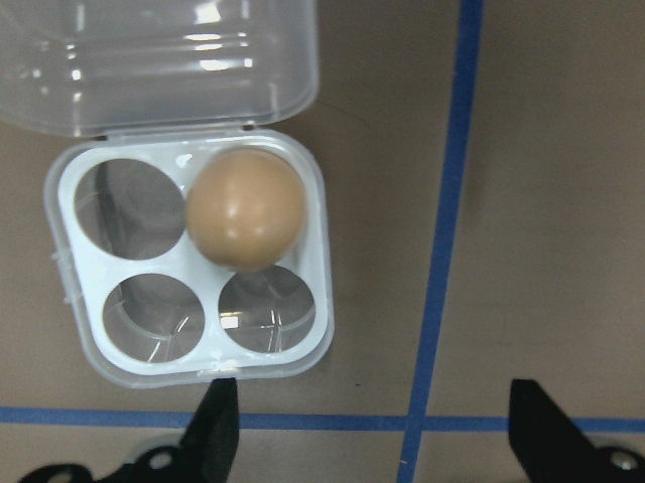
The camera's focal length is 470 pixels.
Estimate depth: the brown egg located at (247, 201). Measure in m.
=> 0.158 m
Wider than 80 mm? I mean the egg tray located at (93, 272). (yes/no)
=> yes
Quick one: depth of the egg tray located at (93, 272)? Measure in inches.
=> 7.4 in
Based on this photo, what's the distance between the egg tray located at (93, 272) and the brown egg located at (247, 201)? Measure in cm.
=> 7.9 cm
